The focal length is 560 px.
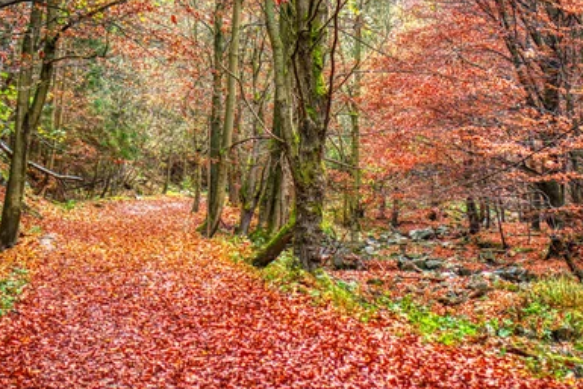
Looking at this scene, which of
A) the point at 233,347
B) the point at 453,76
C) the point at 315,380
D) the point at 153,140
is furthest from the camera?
the point at 153,140

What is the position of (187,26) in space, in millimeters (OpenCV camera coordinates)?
(-5380, -8684, 29021)

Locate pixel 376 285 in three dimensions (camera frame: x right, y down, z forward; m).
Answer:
(1.93, 2.05, 12.84)

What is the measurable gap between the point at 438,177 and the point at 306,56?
8.86m

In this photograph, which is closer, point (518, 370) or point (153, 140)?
point (518, 370)

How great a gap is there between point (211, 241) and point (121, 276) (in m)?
4.92

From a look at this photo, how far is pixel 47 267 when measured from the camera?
1231 cm

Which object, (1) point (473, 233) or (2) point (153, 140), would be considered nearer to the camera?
(1) point (473, 233)

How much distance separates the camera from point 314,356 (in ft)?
21.9

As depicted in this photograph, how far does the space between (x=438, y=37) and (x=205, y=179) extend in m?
28.1

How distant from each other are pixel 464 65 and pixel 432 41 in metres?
1.60

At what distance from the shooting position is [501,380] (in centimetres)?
579

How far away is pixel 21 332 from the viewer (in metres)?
8.10

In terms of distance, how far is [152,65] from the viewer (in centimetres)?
2707

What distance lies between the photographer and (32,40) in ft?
42.3

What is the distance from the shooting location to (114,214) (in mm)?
23893

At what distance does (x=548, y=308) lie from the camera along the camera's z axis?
421 inches

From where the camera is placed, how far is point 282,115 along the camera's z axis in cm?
1144

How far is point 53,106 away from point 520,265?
20038 mm

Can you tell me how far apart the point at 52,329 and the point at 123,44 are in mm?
14259

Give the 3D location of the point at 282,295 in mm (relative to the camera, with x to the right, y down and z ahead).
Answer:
(-145, 1674, 9435)

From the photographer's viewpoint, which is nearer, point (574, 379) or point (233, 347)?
point (574, 379)

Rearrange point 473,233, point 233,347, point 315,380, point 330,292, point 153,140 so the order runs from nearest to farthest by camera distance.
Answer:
point 315,380, point 233,347, point 330,292, point 473,233, point 153,140
